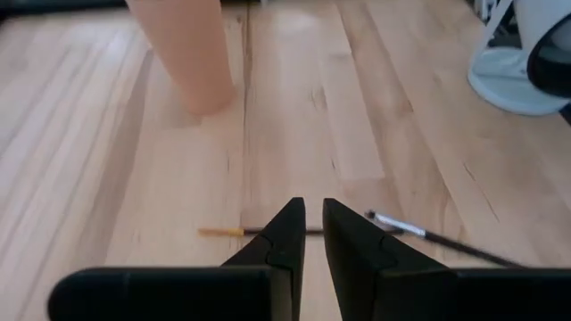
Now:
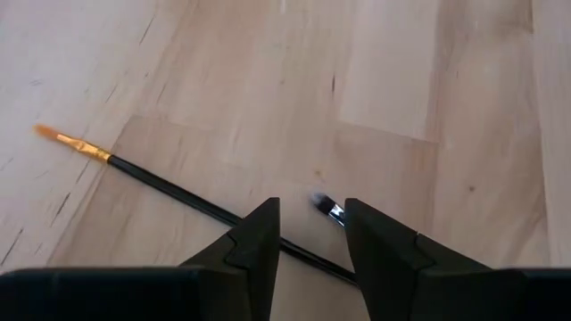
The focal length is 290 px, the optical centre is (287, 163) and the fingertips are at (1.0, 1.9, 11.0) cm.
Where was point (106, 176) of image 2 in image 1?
[242, 242]
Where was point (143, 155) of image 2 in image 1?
[255, 225]
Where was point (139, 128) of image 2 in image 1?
[248, 214]
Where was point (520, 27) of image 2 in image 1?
[406, 110]
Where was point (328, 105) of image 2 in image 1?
[334, 175]
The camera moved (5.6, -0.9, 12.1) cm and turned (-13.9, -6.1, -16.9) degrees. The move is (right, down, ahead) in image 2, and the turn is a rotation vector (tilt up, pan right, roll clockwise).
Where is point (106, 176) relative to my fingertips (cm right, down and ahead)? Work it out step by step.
In image 1: (242, 242)
Lens distortion: small
Corrected for the turn = (242, 242) rotated by (13.9, 6.1, 16.9) degrees = (264, 159)
Parallax in x = 264 − 106 = 158 px
Pixels from centre = 264 − 287 = -23 px
Depth = (focal length × move right − pixels from centre × move ahead) / parallax = (290 × 5.6 − (-23) × 12.1) / 158 = (1624 − (-278.3)) / 158 = 1902.3 / 158 = 12.0 cm
Right of the camera = (x − centre x) × depth / focal length = (106 − 287) × 12.0 / 290 = -7.5 cm
Down from the camera = (y − centre y) × depth / focal length = (176 − 163) × 12.0 / 290 = 0.5 cm
Offset = (right, down, depth) − fingertips = (-7.5, 0.5, 12.0) − (1.0, 1.9, 11.0) = (-8.5, -1.4, 1.0) cm
Between the fingers? no
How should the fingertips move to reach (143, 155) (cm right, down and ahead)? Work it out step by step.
In image 1: (255, 225)
Lens distortion: small
Corrected for the turn = (255, 225) rotated by (13.9, 6.1, 16.9) degrees = (280, 147)
Parallax in x = 280 − 143 = 137 px
Pixels from centre = 280 − 287 = -7 px
Depth = (focal length × move right − pixels from centre × move ahead) / parallax = (290 × 5.6 − (-7) × 12.1) / 137 = (1624 − (-84.7)) / 137 = 1708.7 / 137 = 12.5 cm
Right of the camera = (x − centre x) × depth / focal length = (143 − 287) × 12.5 / 290 = -6.2 cm
Down from the camera = (y − centre y) × depth / focal length = (155 − 163) × 12.5 / 290 = -0.3 cm
Offset = (right, down, depth) − fingertips = (-6.2, -0.3, 12.5) − (1.0, 1.9, 11.0) = (-7.2, -2.2, 1.5) cm
Between the fingers? no
